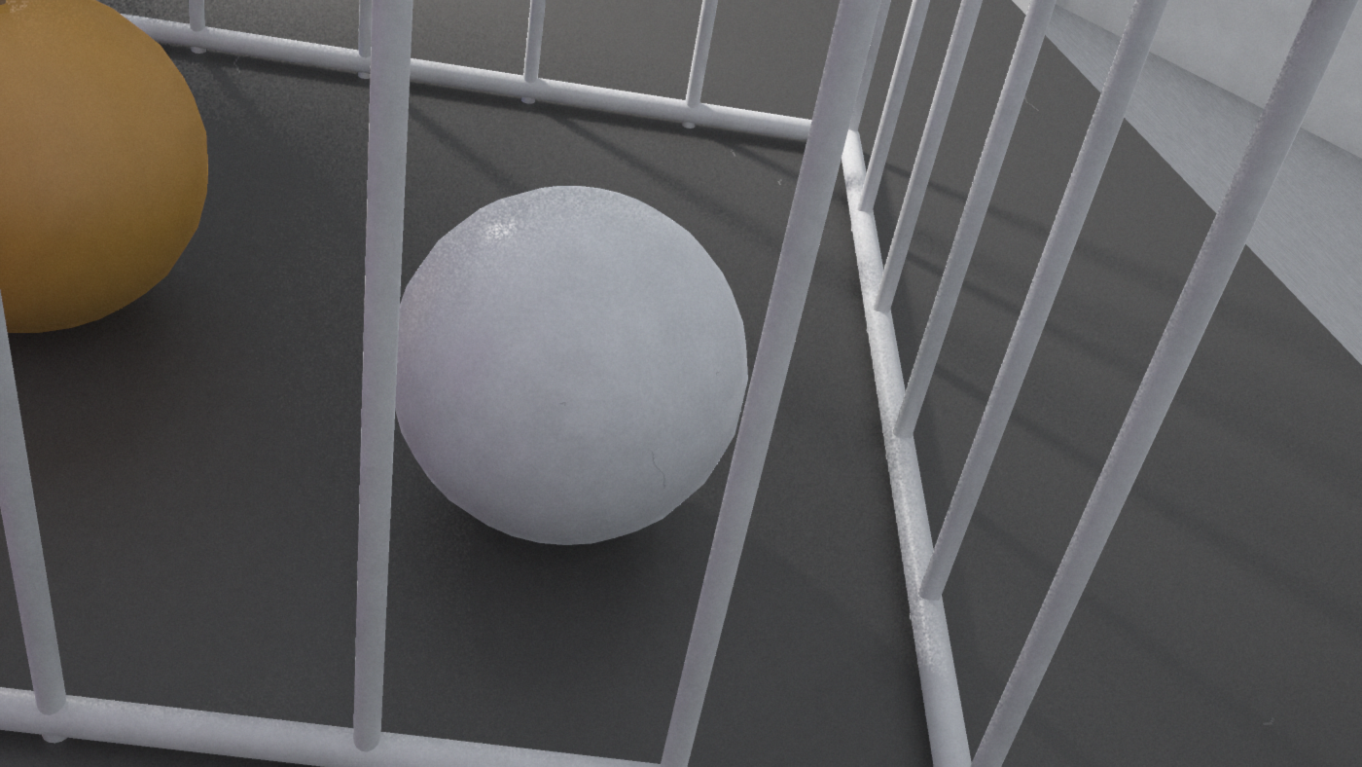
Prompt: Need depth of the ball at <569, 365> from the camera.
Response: 22.0 centimeters

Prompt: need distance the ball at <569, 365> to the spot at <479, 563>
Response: 5.2 centimeters

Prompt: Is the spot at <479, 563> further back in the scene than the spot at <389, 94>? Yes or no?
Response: yes

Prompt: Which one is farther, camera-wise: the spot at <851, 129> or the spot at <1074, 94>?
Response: the spot at <1074, 94>

